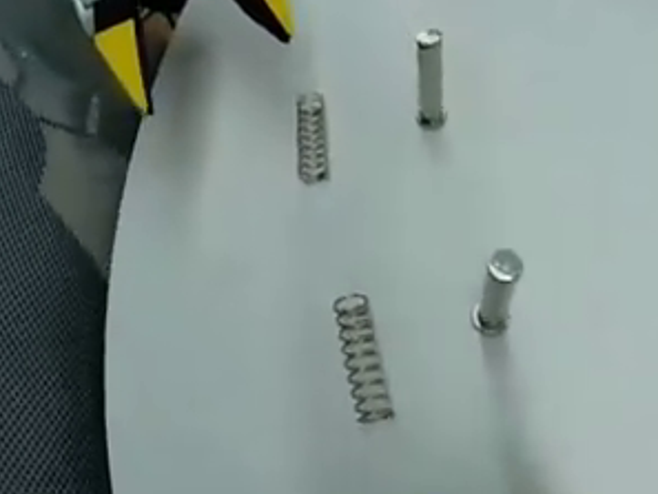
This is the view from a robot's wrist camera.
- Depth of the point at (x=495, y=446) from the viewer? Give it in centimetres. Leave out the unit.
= 16.8
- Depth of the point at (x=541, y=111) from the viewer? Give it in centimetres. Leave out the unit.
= 23.9
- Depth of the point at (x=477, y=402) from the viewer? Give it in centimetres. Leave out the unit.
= 17.8
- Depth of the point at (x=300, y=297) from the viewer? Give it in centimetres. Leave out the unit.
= 22.0
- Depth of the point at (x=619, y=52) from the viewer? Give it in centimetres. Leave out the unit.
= 25.2
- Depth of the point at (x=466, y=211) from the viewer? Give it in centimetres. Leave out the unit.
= 21.9
